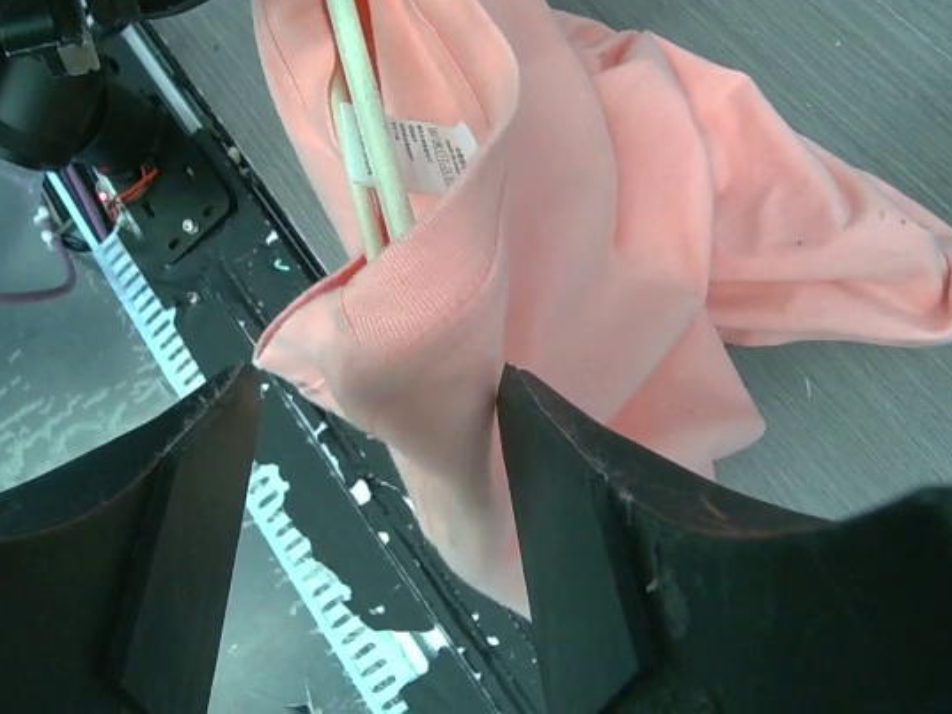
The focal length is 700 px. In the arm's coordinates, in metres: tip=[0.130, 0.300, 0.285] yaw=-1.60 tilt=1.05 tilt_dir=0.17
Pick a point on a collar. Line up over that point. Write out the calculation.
Collar: pixel (422, 316)
Going straight down, the gripper lands at: (375, 379)
Error right in the image ≈ 0.013 m
Error up in the image ≈ 0.013 m
Image right, in the arm's axes = (cos(yaw), sin(yaw)) = (cos(-1.60), sin(-1.60)) = (-0.029, -1.000)
Image up, in the arm's axes = (-sin(yaw), cos(yaw)) = (1.000, -0.029)
Move = error right × image right + error up × image up = 0.013 × (-0.029, -1.000) + 0.013 × (1.000, -0.029) = (0.013, -0.013) m
New position = tip + move = (0.130, 0.300) + (0.013, -0.013) = (0.143, 0.287) m
Length of the move = √(0.013² + (-0.013)²) = 0.018 m
Lined up before the move (within 0.02 m)? 0.018 < 0.02, so yes
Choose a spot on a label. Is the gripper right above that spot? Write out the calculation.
Label: pixel (431, 147)
Going straight down, the gripper lands at: (375, 379)
Error right in the image ≈ 0.004 m
Error up in the image ≈ 0.064 m
Image right, in the arm's axes = (cos(yaw), sin(yaw)) = (cos(-1.60), sin(-1.60)) = (-0.029, -1.000)
Image up, in the arm's axes = (-sin(yaw), cos(yaw)) = (1.000, -0.029)
Move = error right × image right + error up × image up = 0.004 × (-0.029, -1.000) + 0.064 × (1.000, -0.029) = (0.064, -0.006) m
New position = tip + move = (0.130, 0.300) + (0.064, -0.006) = (0.194, 0.294) m
Length of the move = √(0.064² + (-0.006)²) = 0.064 m
Lined up (within 0.02 m)? 0.064 ≥ 0.02, so no
